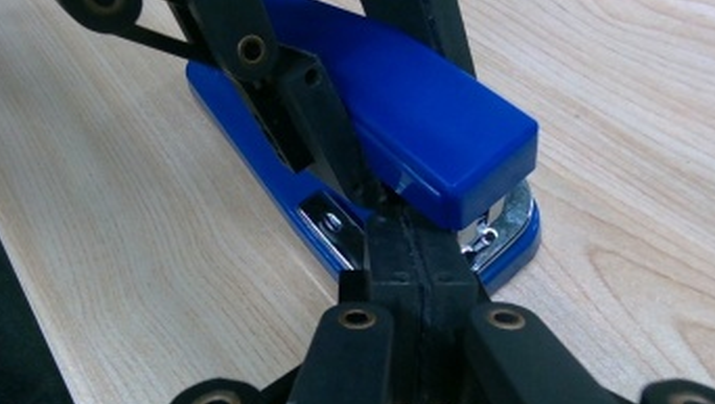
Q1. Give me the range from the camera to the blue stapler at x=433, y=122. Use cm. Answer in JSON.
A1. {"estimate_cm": 8.2}

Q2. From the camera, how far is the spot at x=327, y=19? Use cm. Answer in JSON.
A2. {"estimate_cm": 10.7}

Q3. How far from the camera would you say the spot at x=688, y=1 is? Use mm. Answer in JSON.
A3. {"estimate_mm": 181}

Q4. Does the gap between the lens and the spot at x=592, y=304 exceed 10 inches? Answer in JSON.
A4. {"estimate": false}

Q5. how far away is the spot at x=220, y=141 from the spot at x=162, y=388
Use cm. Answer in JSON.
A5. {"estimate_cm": 8.4}

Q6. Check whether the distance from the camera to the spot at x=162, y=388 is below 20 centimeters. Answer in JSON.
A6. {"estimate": true}

